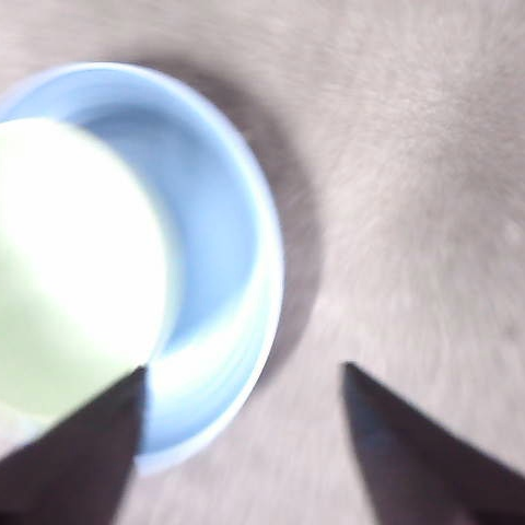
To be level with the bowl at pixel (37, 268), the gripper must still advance 5 in.
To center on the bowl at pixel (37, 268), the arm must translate left.
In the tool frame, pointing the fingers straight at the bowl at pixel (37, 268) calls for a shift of 4 in to the left and 1 in down.
